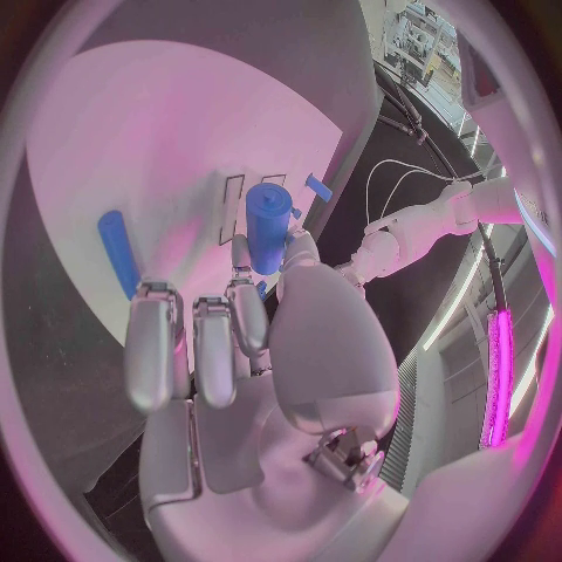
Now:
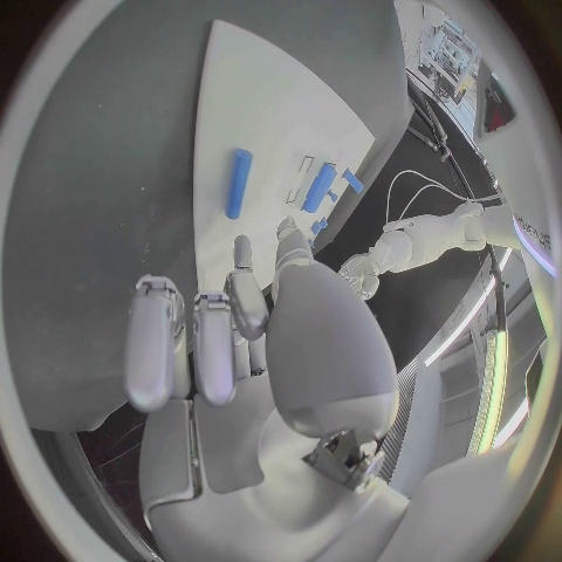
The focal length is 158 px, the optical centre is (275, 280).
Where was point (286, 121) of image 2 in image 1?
[173, 139]
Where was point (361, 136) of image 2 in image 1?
[324, 132]
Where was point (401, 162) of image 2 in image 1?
[375, 153]
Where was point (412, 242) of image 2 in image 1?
[398, 242]
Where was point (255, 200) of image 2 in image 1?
[170, 261]
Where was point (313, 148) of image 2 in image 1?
[244, 161]
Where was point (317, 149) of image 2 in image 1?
[253, 160]
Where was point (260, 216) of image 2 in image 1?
[188, 273]
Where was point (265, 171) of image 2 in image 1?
[167, 222]
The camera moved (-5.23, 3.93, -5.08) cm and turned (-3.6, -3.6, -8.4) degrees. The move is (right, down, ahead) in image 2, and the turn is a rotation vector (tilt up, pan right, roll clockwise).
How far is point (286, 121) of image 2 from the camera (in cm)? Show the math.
Same point in image 1: (173, 139)
Lens distortion: too large to triangulate
Depth by eye ≈ 11.3 cm
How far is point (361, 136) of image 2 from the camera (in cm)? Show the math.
Same point in image 1: (324, 132)
Lens distortion: too large to triangulate
Depth by eye ≈ 21.8 cm
